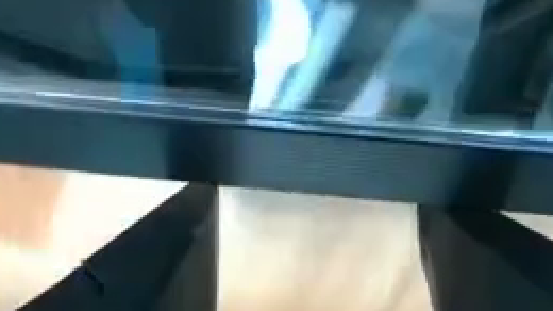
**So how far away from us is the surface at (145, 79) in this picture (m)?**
around 0.086 m

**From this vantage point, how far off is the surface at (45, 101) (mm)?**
around 88 mm

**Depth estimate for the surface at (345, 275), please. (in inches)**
around 6.2 in

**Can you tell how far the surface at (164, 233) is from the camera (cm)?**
around 8.6 cm

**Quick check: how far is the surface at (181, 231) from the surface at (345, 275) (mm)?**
around 77 mm

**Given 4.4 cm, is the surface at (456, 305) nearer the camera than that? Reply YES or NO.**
NO

